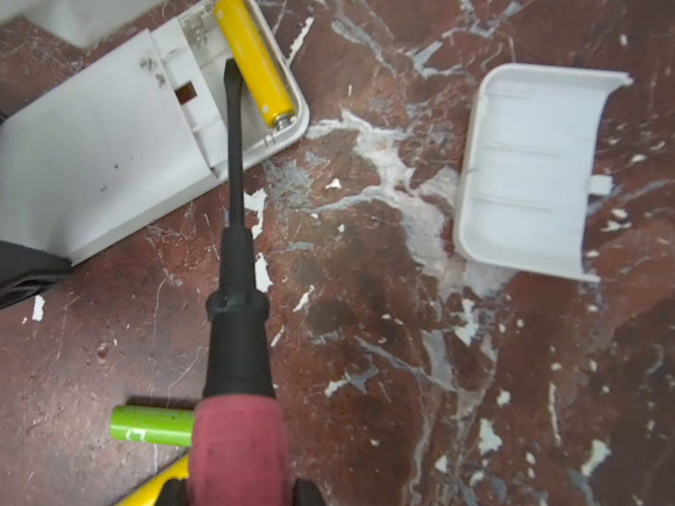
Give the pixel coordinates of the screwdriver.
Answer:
[231,287]

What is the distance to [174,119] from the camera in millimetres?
132

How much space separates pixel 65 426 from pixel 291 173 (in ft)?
0.381

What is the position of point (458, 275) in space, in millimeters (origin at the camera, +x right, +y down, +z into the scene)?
(35, 6, 151)

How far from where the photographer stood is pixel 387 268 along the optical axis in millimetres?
150

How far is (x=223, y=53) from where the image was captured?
14.1 centimetres

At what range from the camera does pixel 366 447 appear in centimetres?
14.6

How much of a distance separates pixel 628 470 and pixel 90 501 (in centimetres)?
16.6

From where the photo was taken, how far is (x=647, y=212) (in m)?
0.154

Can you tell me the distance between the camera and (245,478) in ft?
0.262

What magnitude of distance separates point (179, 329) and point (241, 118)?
0.230 feet

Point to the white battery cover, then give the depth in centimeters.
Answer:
(534, 170), 15.2 centimeters

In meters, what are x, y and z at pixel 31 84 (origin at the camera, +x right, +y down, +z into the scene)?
(-0.118, -0.061, 0.149)

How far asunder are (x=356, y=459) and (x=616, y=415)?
74mm

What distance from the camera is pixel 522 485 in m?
0.148

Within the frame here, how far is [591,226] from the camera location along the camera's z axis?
15.4cm

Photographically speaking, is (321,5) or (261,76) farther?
(321,5)
